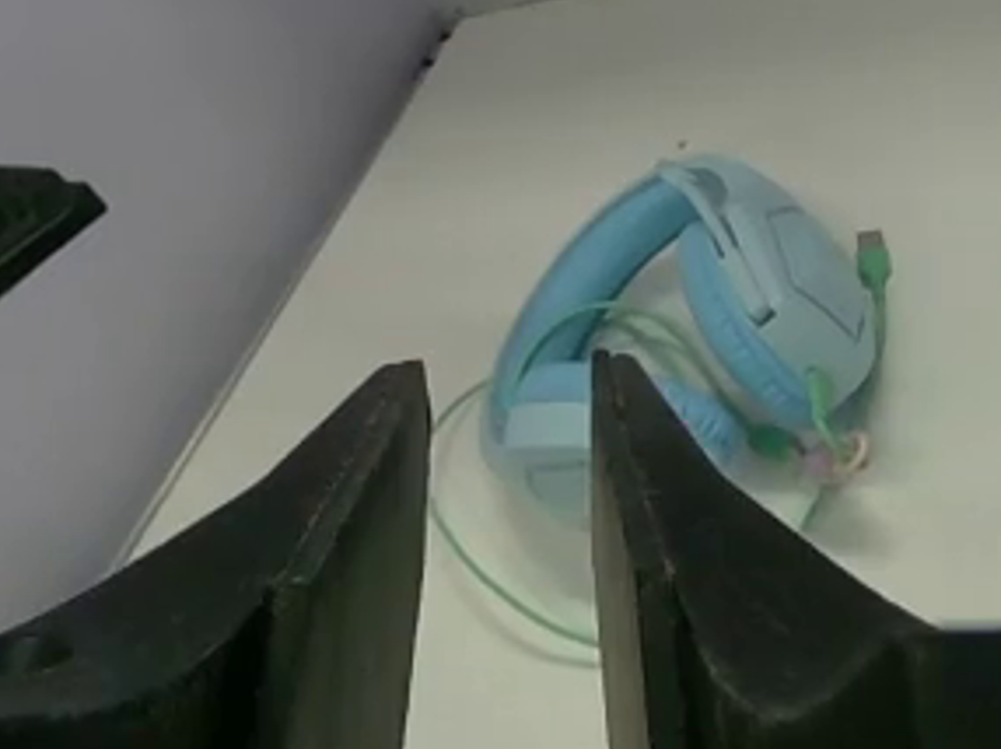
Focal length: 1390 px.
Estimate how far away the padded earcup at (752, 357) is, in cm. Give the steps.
Real size ≈ 9.3 cm
Edges: (680, 245), (800, 430)
Apparent size = √((800 − 680)² + (430 − 245)²) = 221 px
Depth = focal length × real size ÷ apparent size = 1390 × 9.3 ÷ 221 = 58.5 cm
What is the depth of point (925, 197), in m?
0.665
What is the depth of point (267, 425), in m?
0.872
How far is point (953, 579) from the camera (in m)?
0.523
